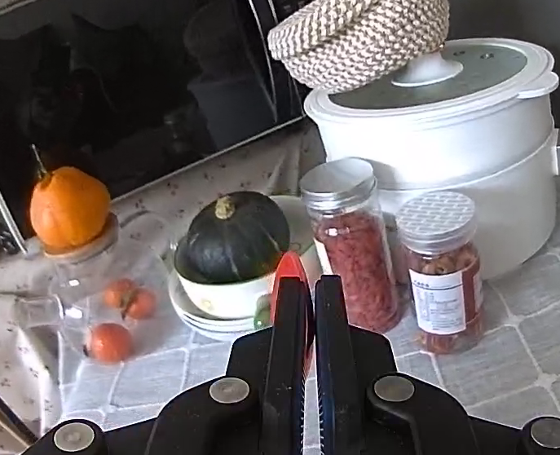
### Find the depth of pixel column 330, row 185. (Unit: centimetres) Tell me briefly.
Depth: 36.7 cm.

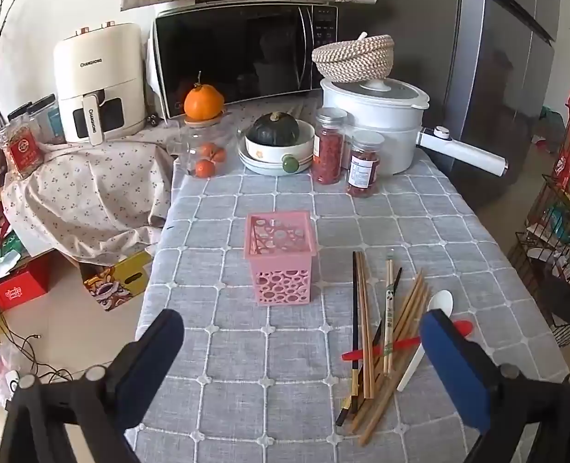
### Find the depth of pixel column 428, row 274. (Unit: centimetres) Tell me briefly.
Depth: 38.2 cm.

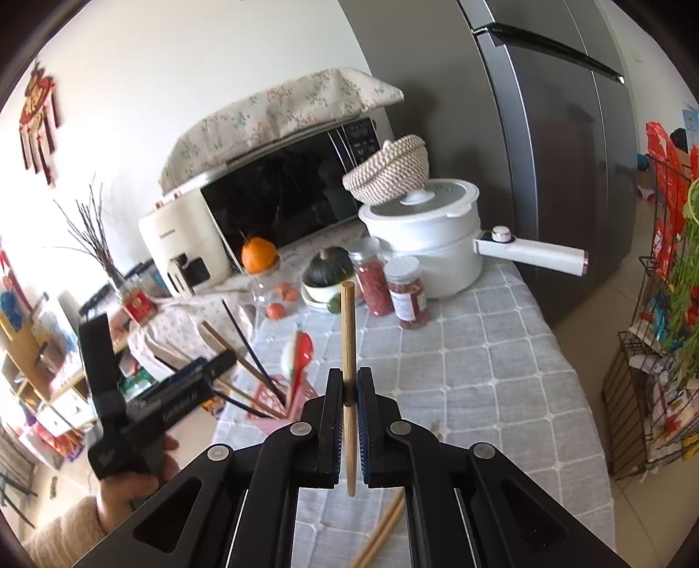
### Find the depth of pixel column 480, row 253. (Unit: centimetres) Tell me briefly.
Depth: 43.6 cm.

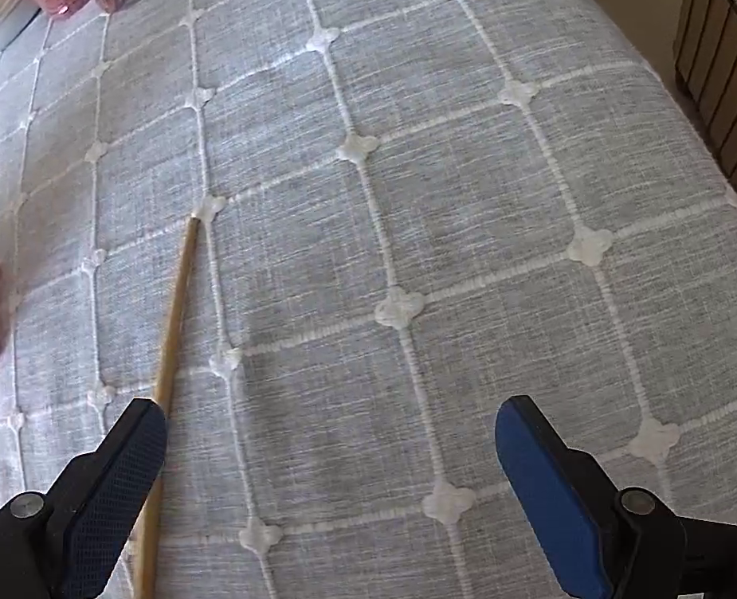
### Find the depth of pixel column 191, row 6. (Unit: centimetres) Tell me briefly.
Depth: 24.8 cm.

